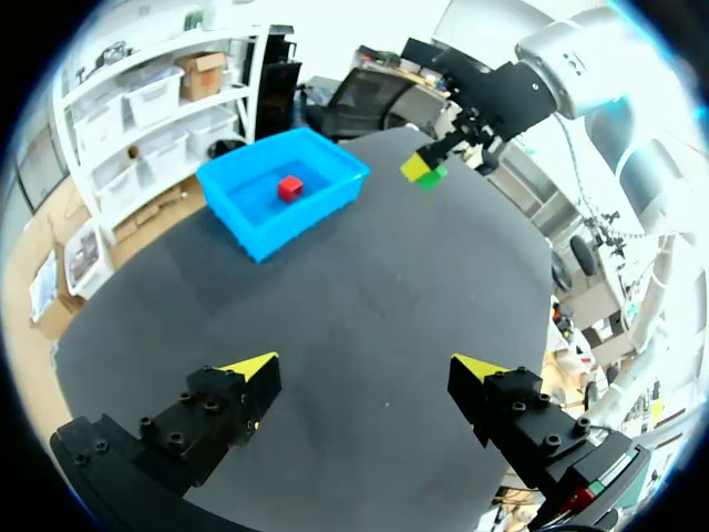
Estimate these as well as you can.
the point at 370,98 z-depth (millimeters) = 1048
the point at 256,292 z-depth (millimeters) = 272
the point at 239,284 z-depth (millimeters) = 269
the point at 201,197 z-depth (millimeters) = 1129
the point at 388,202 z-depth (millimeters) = 445
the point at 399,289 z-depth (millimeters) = 346
